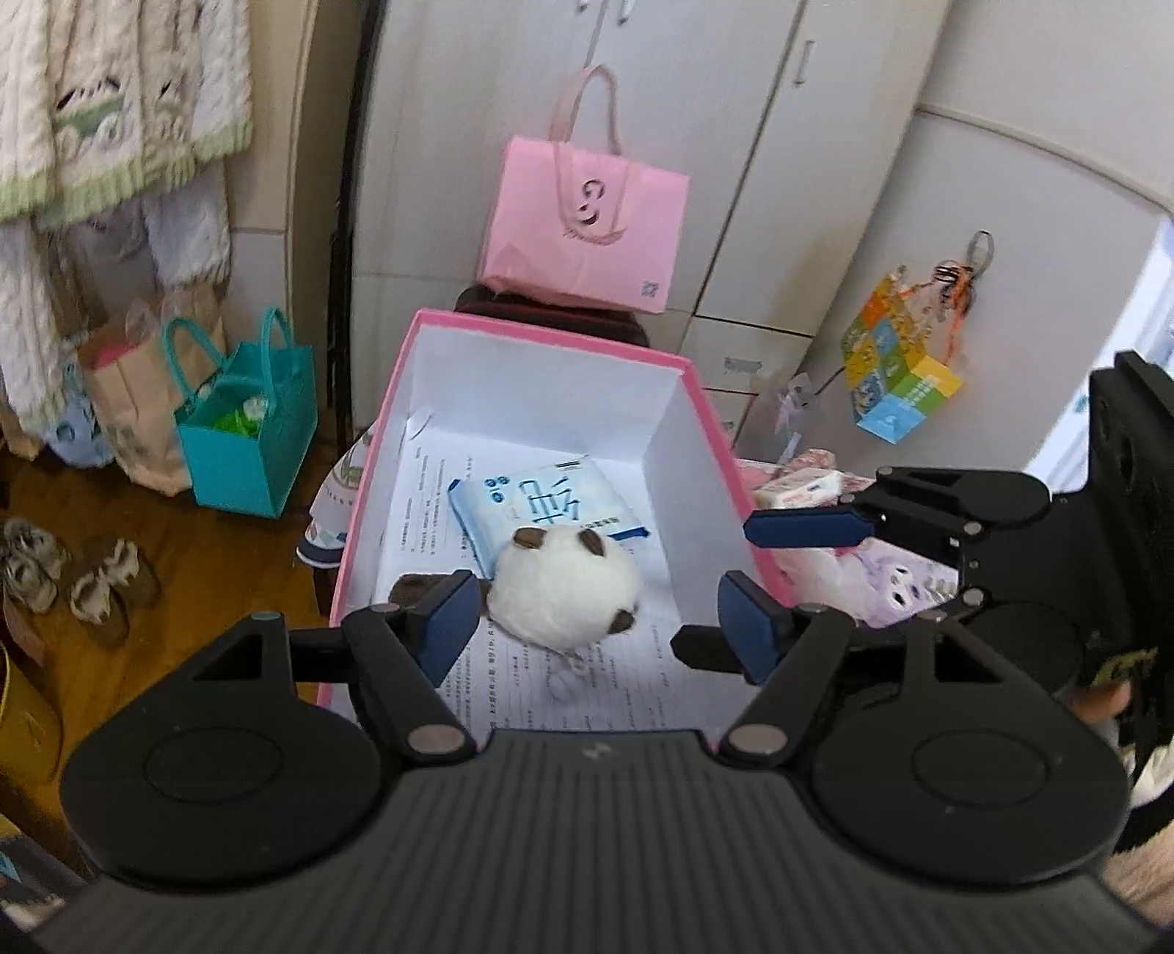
- Which way across the photo must the round white plush toy at column 569, row 588 be dragged so that it reaches the colourful gift bag at column 238, row 472? Answer right or left.
- left
- To get to the colourful gift bag at column 238, row 472, what vertical direction in the photo does the pink tote bag at column 585, row 230 need to move in?
- down
- In image coordinates, must the pink tote bag at column 585, row 230 move up or down to reach the round white plush toy at column 569, row 588?
- down
- Would the round white plush toy at column 569, row 588 turn out too wide for fingers spreading to 0.04 m? (Y/N)
- Y
- If the colourful gift bag at column 238, row 472 were picked up and set down at the pink tote bag at column 585, row 230, which way would it have moved across the image: left or right?
- right
- Taking the colourful gift bag at column 238, row 472 as the reference, is the round white plush toy at column 569, row 588 closer or farther from the camera's point of view?
- closer
